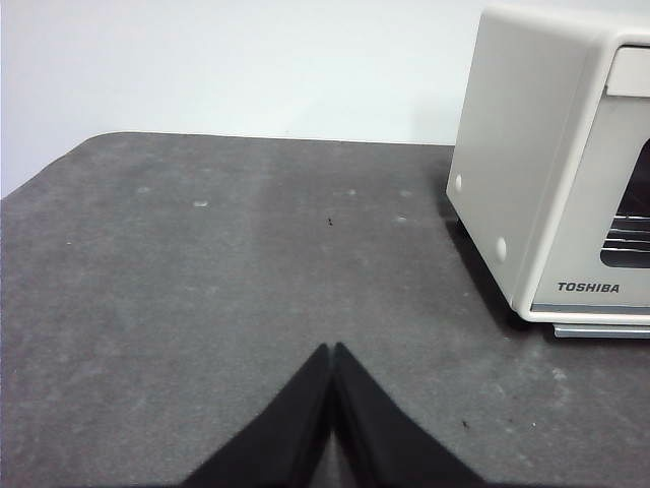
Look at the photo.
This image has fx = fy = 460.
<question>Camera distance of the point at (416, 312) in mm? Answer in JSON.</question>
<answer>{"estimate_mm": 358}</answer>
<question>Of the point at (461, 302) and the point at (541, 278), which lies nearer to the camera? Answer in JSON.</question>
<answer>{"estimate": "point at (541, 278)"}</answer>
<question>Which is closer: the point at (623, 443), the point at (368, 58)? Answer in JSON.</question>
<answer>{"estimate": "point at (623, 443)"}</answer>
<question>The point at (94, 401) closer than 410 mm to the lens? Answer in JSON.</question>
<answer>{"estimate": true}</answer>
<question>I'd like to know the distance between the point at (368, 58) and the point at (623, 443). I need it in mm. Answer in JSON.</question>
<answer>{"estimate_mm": 575}</answer>
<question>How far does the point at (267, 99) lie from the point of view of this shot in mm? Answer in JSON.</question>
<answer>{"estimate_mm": 701}</answer>
